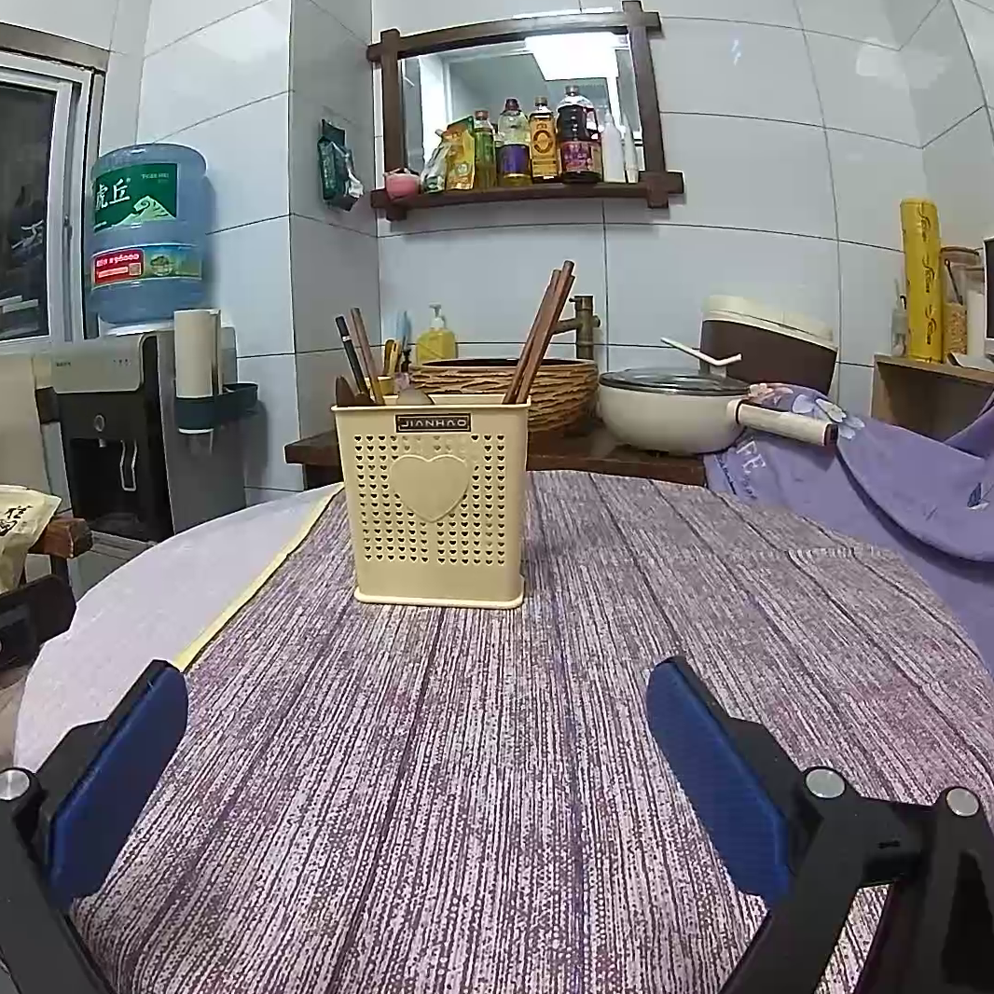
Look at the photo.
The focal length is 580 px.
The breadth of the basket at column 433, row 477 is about 131 mm.
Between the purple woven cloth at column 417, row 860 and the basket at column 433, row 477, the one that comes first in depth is the purple woven cloth.
